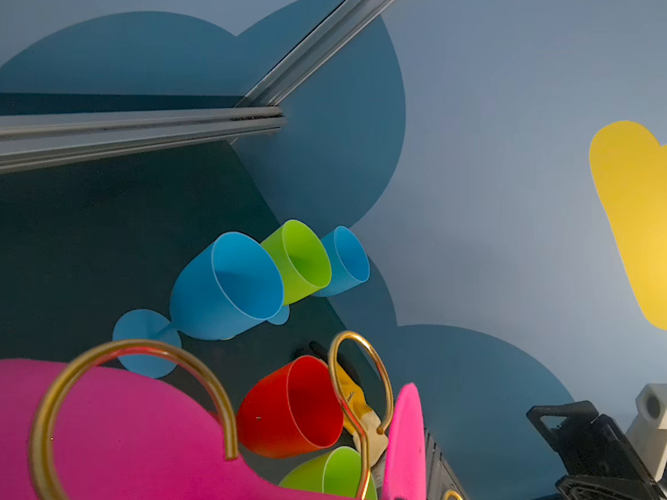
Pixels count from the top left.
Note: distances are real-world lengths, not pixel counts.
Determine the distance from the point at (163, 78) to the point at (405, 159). Measured in 3D, the distance from the point at (163, 78) to the point at (405, 159) is 37.4 centimeters.
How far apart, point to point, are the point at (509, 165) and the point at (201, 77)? As the crow flies, the point at (509, 165) to the point at (201, 77) is 48.0 centimeters.
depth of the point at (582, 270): Seen from the camera, the point at (582, 270) lies at a depth of 64.2 centimeters.
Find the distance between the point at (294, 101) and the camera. The distance between the lens and the point at (294, 101) is 74.0 centimeters.
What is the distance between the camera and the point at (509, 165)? The camera depth at the point at (509, 165) is 63.8 centimeters.
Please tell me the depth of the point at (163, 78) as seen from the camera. The range from the camera to the point at (163, 78) is 53.4 centimeters.
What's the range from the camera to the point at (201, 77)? Along the camera's viewing axis, the point at (201, 77) is 59.0 centimeters out.
